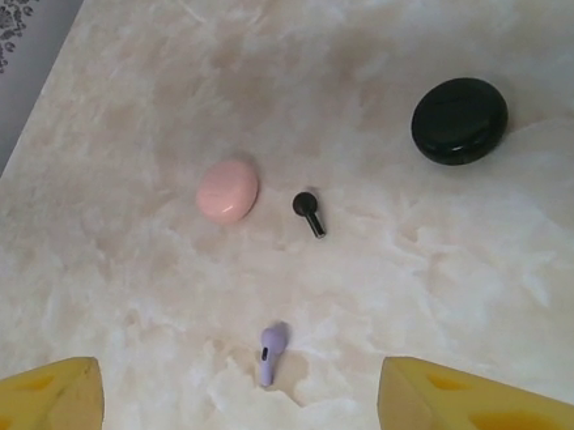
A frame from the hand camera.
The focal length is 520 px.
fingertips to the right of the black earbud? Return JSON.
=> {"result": false}
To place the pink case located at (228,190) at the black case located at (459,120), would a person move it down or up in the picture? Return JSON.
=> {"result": "up"}
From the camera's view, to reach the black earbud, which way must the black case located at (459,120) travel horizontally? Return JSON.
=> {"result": "left"}
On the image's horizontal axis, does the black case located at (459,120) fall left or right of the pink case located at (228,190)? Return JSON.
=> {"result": "right"}
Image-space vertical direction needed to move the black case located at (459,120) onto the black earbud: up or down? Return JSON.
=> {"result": "down"}
